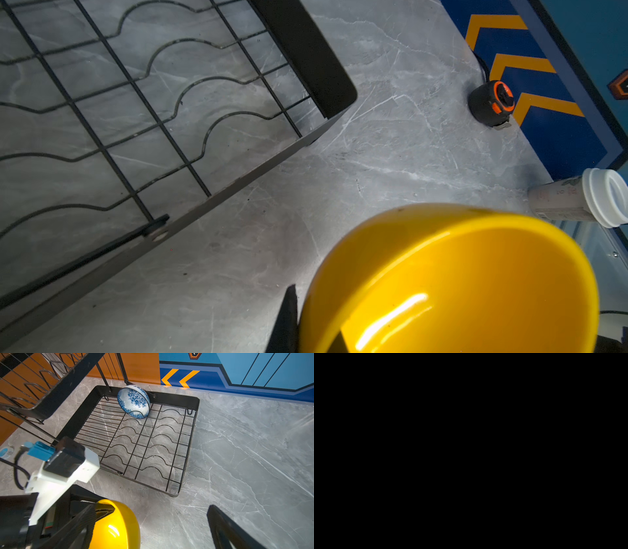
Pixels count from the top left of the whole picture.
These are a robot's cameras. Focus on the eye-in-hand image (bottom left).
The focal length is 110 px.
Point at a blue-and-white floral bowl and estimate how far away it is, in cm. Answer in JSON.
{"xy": [134, 401], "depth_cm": 41.2}
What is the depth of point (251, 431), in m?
0.347
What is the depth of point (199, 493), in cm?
29.3
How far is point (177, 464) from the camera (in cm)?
33.1
